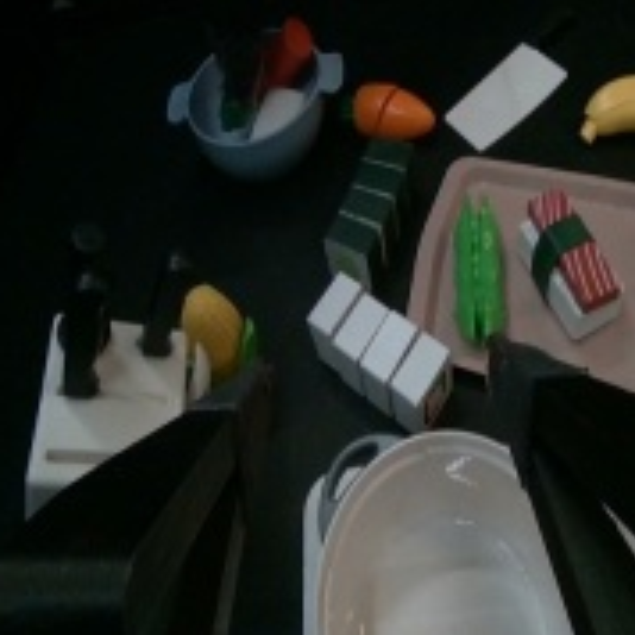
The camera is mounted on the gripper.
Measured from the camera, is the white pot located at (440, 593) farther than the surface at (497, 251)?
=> no
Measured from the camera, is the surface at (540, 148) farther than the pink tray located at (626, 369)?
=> yes
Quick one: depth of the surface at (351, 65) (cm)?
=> 59.8 cm
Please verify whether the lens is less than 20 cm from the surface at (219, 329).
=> no
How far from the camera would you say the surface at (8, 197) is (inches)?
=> 24.6 in
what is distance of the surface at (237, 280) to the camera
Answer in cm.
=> 50.1 cm
